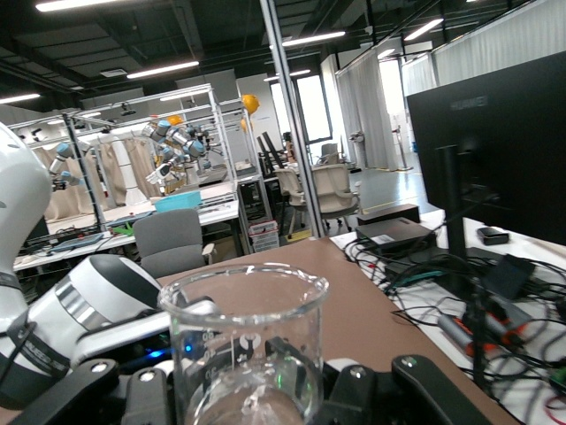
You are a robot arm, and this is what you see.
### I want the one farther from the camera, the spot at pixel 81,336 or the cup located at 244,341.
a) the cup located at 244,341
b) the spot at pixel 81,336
b)

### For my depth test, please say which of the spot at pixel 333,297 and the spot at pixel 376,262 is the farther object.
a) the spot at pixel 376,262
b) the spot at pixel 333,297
a)

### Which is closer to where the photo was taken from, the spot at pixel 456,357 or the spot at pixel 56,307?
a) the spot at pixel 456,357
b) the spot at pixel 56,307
b)

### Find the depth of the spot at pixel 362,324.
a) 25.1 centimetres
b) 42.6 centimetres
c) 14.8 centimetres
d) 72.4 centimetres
d)

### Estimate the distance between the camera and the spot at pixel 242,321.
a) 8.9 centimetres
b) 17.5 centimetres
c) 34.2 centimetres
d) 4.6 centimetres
a)

